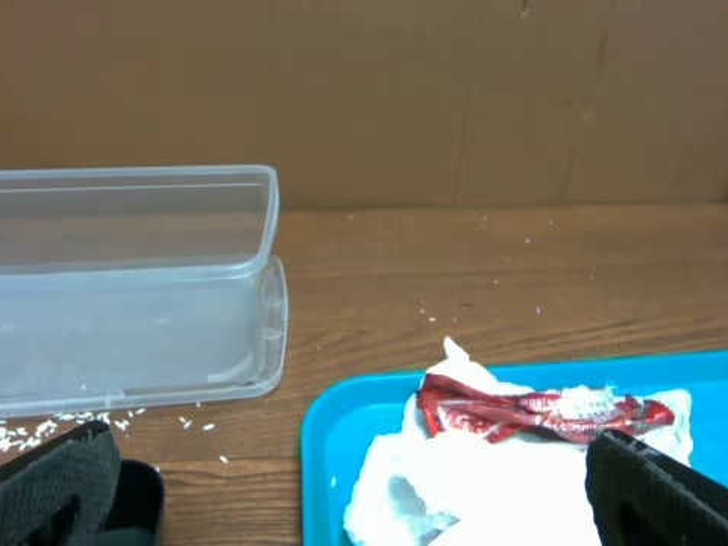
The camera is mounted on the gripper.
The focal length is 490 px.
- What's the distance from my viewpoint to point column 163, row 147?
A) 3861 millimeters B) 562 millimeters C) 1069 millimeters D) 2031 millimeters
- B) 562 millimeters
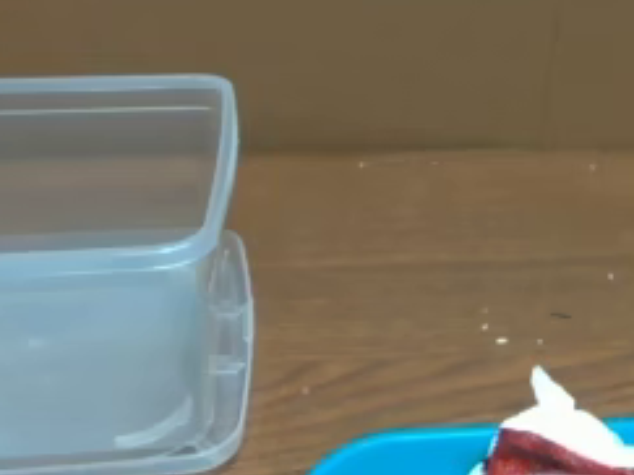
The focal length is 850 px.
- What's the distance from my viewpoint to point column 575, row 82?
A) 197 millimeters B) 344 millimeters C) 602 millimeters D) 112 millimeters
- C) 602 millimeters
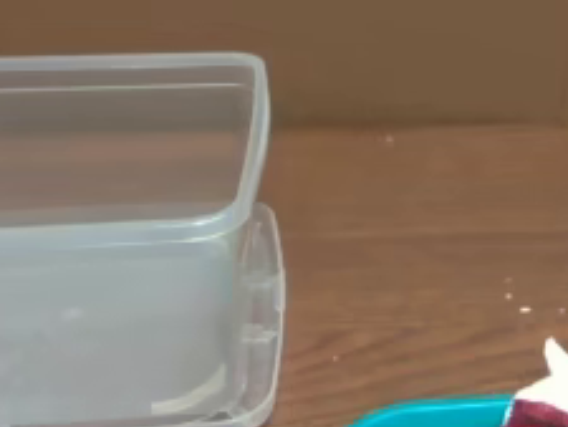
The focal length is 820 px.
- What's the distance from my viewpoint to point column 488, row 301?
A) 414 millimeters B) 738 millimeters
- A) 414 millimeters
